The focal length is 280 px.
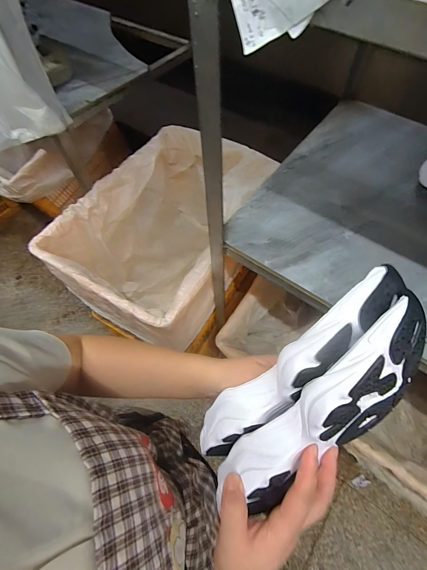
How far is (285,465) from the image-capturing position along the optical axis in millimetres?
235

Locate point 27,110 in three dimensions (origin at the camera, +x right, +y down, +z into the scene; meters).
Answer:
(-0.405, -0.379, 0.650)

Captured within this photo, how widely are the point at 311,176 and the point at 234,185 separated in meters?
0.357

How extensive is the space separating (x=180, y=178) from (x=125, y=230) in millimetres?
326

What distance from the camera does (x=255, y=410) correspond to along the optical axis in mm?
262

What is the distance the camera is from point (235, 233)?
584 millimetres

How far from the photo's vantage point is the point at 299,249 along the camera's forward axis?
21.76 inches

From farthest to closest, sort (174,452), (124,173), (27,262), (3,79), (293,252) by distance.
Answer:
(27,262)
(124,173)
(3,79)
(293,252)
(174,452)

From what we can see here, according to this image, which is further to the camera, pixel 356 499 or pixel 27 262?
pixel 27 262

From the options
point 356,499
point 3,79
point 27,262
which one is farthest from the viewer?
point 27,262

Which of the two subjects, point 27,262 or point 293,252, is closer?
point 293,252

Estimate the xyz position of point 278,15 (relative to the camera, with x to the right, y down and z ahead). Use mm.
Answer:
(56, -227, 244)

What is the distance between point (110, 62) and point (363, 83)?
876 mm

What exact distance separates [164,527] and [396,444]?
1.110 m

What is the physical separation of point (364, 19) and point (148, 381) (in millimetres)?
398

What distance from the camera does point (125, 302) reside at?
673 millimetres

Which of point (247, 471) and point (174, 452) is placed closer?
point (247, 471)

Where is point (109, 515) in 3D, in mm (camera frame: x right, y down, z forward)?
(-70, 155, 183)

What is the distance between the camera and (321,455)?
0.256 meters

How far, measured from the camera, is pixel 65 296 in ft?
5.606

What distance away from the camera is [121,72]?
102.1cm

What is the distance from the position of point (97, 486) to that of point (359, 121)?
95.7 centimetres

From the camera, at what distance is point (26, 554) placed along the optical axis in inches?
5.97
